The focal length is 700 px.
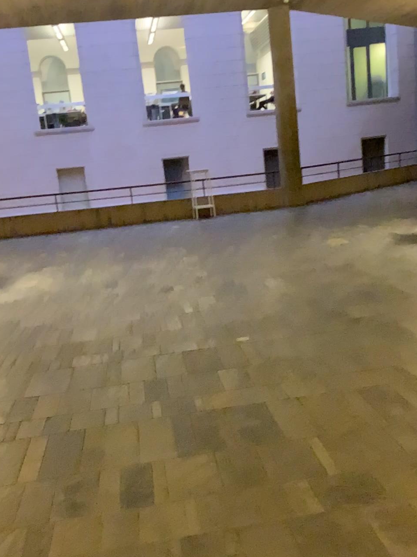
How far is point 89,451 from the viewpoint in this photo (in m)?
3.67

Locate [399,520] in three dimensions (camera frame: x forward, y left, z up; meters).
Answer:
(2.65, -0.75, -0.94)

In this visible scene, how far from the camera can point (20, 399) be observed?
4.64 m

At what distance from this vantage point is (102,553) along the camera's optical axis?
2668 millimetres

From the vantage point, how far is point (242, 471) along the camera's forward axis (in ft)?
10.7

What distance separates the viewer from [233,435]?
3687 mm

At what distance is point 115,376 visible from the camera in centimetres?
489

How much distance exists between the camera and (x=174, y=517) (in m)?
2.89

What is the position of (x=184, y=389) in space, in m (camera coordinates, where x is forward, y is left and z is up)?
(4.48, 0.16, -0.72)

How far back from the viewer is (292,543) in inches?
102

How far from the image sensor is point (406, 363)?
4.44 metres
